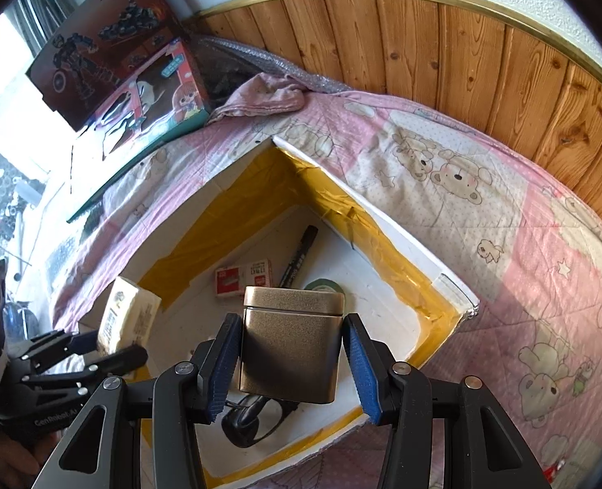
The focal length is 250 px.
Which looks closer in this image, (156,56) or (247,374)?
(247,374)

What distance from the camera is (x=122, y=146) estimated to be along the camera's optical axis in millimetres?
436

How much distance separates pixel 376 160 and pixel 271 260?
0.659 feet

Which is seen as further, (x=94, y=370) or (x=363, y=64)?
(x=363, y=64)

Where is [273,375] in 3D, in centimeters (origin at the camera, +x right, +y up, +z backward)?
(-1.2, -5.9, -10.3)

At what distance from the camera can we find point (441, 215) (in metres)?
0.28

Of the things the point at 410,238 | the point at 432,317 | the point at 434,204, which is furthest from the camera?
the point at 434,204

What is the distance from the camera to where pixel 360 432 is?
195 mm

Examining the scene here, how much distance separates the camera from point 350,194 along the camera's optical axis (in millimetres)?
178

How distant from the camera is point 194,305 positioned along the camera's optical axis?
300mm

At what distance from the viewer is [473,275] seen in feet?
0.77

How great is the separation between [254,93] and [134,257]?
1.244 feet

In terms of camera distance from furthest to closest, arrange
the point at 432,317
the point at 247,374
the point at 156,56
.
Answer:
the point at 156,56 > the point at 432,317 > the point at 247,374

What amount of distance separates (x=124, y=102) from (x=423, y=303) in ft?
2.39

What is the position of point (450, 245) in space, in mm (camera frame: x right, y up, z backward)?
(173, 0, -256)

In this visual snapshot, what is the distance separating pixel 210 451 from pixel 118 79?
32.74 inches

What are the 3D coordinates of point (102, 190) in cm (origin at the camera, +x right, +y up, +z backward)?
(-45.0, 13.0, -43.9)

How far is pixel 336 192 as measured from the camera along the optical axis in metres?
0.20

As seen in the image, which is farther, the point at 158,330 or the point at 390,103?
the point at 390,103

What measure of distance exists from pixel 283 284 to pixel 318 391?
0.18 metres

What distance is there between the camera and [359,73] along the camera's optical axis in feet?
1.21

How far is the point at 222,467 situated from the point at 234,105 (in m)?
0.55

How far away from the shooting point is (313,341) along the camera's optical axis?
105 millimetres
